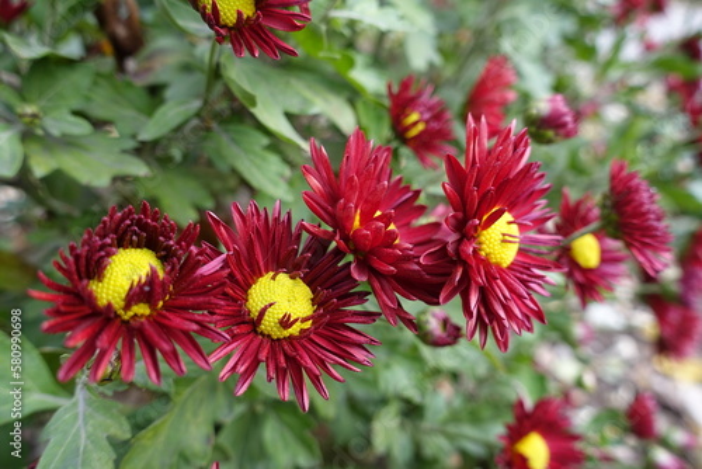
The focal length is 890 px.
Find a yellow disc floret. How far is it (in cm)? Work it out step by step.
Pixel: (125, 280)
Edges: (106, 305), (145, 249)
Apparent span = √((145 − 106)² + (305 − 249)²) = 68 px
Physical span ≈ 1.4 cm
Distance from the camera = focal length × physical span ÷ apparent span = 890 × 1.4 ÷ 68 = 18.3 cm
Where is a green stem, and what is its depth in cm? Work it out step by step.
Pixel: (583, 232)
Edges: (560, 243), (603, 223)
Apparent span = √((603 − 560)² + (243 − 223)²) = 47 px
Physical span ≈ 1.3 cm
Distance from the camera = focal length × physical span ÷ apparent span = 890 × 1.3 ÷ 47 = 24.6 cm
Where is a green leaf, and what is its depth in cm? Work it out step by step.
Pixel: (83, 157)
Edges: (25, 152), (148, 167)
Apparent span = √((148 − 25)² + (167 − 152)²) = 124 px
Physical span ≈ 3.4 cm
Distance from the camera = focal length × physical span ÷ apparent span = 890 × 3.4 ÷ 124 = 24.4 cm
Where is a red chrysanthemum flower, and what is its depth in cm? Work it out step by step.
Pixel: (494, 235)
Edges: (483, 120), (503, 350)
Apparent span = √((503 − 483)² + (350 − 120)²) = 231 px
Physical span ≈ 5.2 cm
Distance from the camera = focal length × physical span ÷ apparent span = 890 × 5.2 ÷ 231 = 20.0 cm
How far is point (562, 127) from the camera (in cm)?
25.8
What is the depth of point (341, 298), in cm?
20.0
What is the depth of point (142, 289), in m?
0.177
